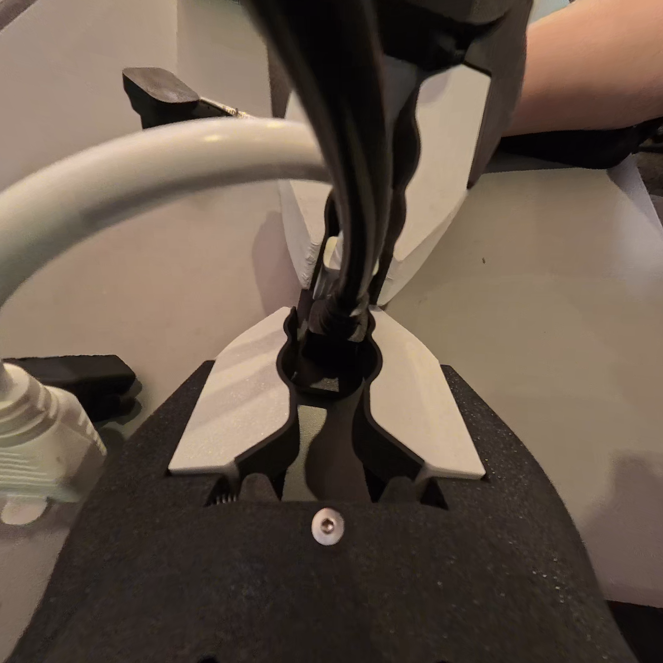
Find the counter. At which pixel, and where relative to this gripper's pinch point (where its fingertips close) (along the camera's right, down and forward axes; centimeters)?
[502, 287], offset (12.0, -2.2, 5.0)

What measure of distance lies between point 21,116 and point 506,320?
372 millimetres

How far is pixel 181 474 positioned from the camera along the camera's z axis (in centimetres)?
6.1

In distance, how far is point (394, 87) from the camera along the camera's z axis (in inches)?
4.71

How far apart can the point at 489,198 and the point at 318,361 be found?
0.685 feet

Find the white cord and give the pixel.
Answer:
(150, 168)

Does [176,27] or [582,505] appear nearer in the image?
[582,505]

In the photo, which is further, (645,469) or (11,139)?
(11,139)

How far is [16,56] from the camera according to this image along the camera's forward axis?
0.226m

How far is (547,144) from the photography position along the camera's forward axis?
0.805ft

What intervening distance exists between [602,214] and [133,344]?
359 mm

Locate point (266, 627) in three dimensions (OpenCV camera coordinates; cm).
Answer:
(-0.9, 4.1, 3.9)

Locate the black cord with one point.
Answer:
(344, 143)

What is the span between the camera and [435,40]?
10.3cm

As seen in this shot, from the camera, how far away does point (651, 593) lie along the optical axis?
0.133 meters

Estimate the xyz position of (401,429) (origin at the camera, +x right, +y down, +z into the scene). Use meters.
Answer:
(0.018, 0.025, 0.072)

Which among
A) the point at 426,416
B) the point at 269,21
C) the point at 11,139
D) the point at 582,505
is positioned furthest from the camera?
the point at 11,139

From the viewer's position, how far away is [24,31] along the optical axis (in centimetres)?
23.8

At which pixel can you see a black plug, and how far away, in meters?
(157,95), 0.161 meters

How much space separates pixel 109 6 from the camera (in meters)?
0.266

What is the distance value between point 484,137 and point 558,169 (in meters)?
0.218
